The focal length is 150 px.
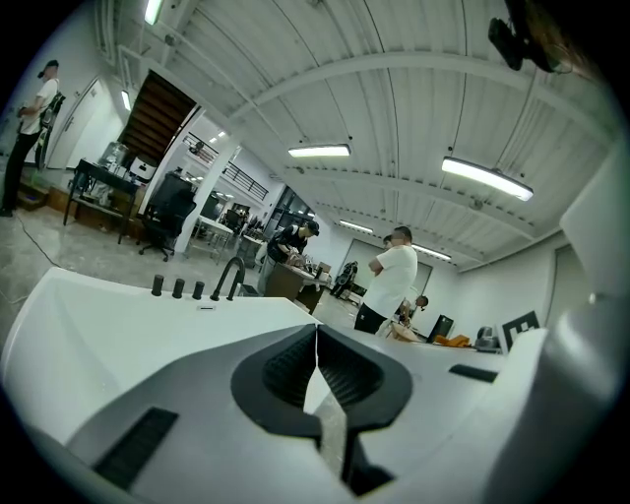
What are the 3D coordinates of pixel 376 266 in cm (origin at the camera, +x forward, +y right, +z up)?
(130.0, 57.3, -14.0)

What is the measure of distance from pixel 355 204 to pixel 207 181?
372.9 centimetres

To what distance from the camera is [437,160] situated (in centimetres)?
152.9

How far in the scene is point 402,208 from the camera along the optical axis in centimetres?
316.5

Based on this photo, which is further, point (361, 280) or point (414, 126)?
point (361, 280)

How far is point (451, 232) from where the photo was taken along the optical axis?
2856mm

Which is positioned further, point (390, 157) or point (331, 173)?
point (331, 173)

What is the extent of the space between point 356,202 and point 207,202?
3802 mm

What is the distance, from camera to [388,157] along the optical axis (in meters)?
2.00

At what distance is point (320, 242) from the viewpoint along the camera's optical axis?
5672 millimetres

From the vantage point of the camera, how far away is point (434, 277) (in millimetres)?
4593

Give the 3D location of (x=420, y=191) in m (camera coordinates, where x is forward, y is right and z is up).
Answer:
(2.102, 1.804, 1.008)

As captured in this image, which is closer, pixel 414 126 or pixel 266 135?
pixel 414 126

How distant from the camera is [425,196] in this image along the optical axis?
208.6 cm

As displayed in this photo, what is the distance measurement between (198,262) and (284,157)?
10.116 feet

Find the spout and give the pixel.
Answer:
(218, 282)

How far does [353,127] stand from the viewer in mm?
1750

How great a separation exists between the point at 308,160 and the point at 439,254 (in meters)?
4.43
